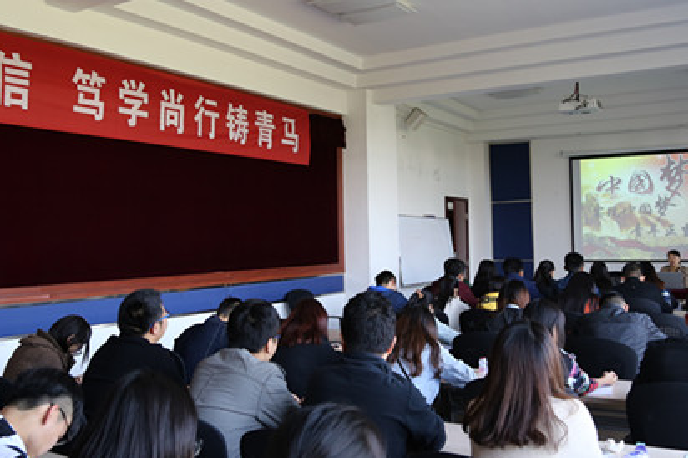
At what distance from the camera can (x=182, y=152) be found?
577 centimetres

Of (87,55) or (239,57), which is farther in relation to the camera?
(239,57)

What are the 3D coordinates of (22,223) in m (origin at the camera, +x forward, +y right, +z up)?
(4.53, -2.24, 0.04)

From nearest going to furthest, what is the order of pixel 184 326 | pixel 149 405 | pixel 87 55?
pixel 149 405
pixel 87 55
pixel 184 326

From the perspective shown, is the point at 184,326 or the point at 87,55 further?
the point at 184,326

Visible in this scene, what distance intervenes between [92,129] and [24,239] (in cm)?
93

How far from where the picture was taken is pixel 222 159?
20.3ft

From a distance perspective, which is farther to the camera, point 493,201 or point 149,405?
point 493,201

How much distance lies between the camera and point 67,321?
10.7 feet

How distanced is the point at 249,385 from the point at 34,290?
284 cm

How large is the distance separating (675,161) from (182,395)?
31.6 feet

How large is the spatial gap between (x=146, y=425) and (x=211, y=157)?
16.2 ft

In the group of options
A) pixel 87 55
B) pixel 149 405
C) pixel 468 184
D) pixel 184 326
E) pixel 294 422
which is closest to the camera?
pixel 294 422

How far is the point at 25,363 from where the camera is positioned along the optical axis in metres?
2.91

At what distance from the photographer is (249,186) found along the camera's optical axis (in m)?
6.47

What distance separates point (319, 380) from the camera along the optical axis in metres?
2.19

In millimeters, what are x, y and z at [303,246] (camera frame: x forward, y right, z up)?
(7056, -446, -189)

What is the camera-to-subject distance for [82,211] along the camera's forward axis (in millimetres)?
4922

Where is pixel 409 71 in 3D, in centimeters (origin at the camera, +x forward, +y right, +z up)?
(676, 69, 166)

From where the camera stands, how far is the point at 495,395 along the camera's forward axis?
1925mm

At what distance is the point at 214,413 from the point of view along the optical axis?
7.72 feet

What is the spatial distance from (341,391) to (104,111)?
3603mm

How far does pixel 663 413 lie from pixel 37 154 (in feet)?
13.8
